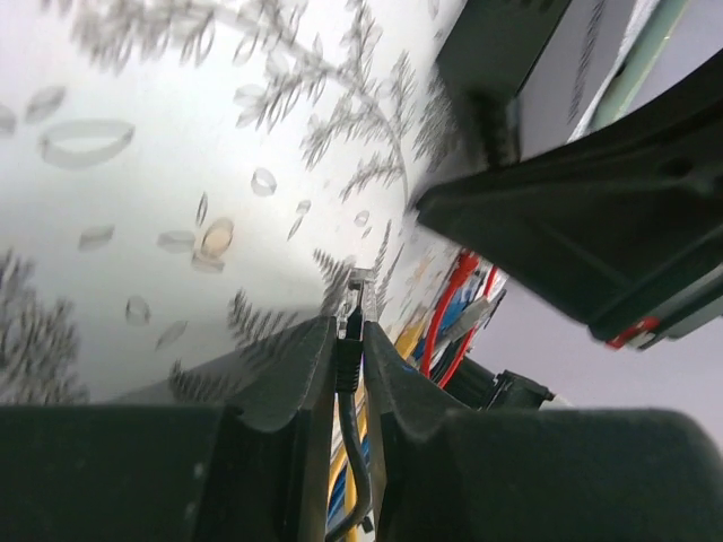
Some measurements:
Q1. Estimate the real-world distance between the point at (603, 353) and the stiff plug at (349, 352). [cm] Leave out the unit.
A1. 79.0

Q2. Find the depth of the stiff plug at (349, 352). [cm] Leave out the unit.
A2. 13.3

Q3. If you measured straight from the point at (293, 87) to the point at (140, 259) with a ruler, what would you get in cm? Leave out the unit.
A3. 4.0

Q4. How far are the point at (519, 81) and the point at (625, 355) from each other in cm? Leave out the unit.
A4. 79.3

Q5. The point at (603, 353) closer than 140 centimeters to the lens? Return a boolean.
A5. True

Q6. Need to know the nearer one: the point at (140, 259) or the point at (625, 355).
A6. point at (140, 259)

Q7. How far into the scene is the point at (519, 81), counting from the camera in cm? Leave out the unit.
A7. 11.7

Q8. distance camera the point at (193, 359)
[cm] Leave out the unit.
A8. 9.8

